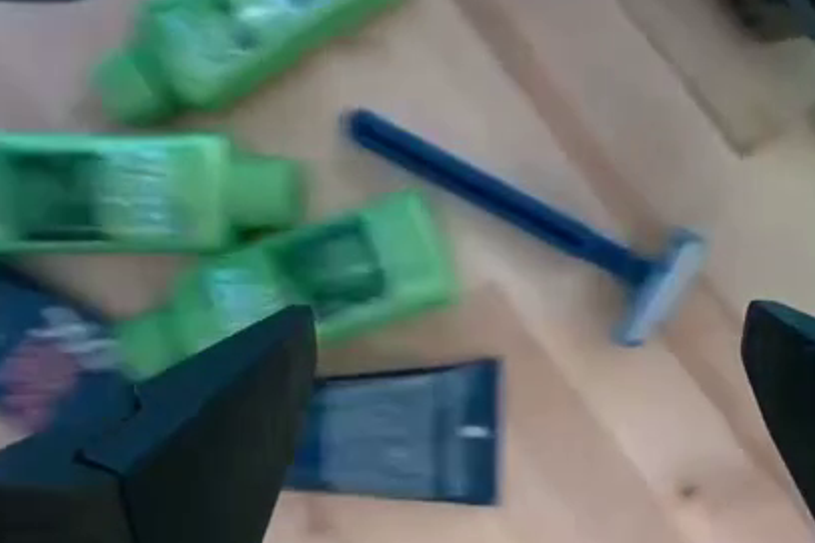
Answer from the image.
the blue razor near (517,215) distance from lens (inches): 8.0
